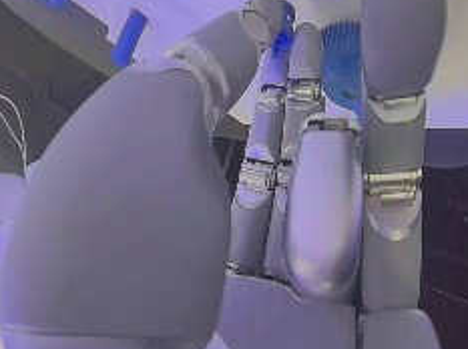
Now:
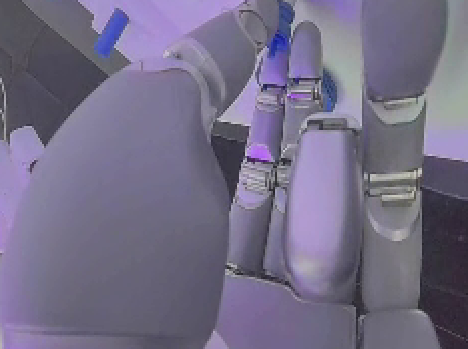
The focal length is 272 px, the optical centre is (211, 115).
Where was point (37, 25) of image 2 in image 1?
[54, 52]
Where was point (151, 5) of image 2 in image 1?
out of view
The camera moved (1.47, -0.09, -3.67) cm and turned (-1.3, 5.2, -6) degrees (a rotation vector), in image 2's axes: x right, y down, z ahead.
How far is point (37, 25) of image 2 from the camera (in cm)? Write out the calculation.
Same point in image 1: (54, 52)
Lens distortion: too large to triangulate
Estimated depth ≈ 114.7 cm
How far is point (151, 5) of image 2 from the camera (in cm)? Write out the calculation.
Same point in image 1: out of view, so can't triangulate
Estimated depth ≈ 22.1 cm
